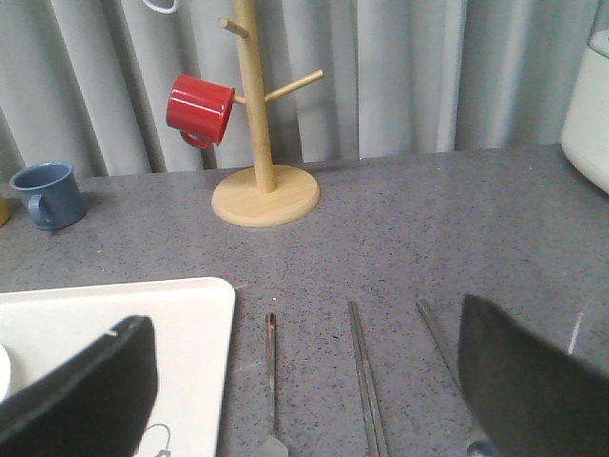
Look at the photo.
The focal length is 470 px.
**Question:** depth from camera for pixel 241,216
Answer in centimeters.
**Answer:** Estimated at 59.7 cm.

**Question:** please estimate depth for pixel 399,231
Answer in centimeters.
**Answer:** It's about 56.2 cm away.

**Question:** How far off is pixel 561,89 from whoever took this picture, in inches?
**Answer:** 27.1 in from the camera.

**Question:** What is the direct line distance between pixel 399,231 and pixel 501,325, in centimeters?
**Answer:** Best guess: 46.8 cm.

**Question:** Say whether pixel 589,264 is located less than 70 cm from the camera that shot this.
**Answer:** yes

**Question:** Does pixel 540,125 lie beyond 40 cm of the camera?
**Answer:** yes

